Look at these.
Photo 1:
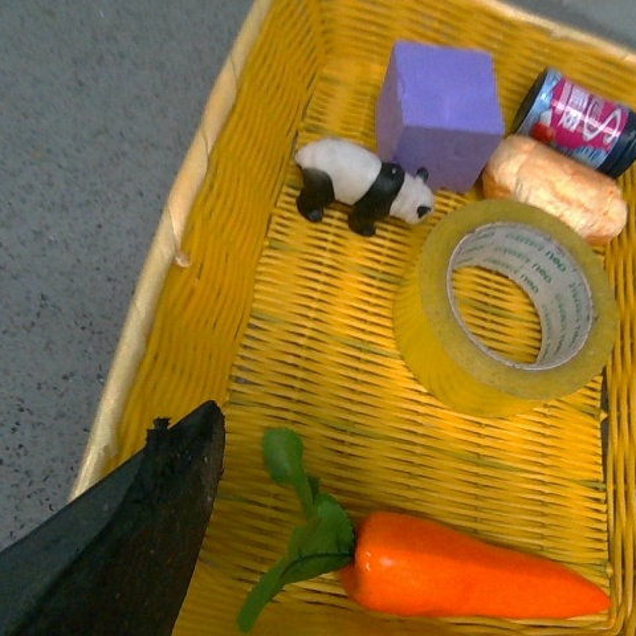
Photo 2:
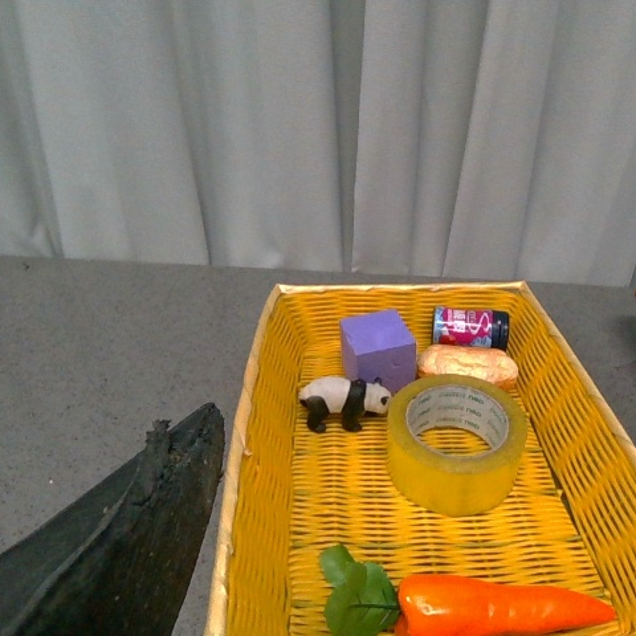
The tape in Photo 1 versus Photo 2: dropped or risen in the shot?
risen

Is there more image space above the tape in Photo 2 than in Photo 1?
yes

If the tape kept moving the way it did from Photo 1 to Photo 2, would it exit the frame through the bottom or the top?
the bottom

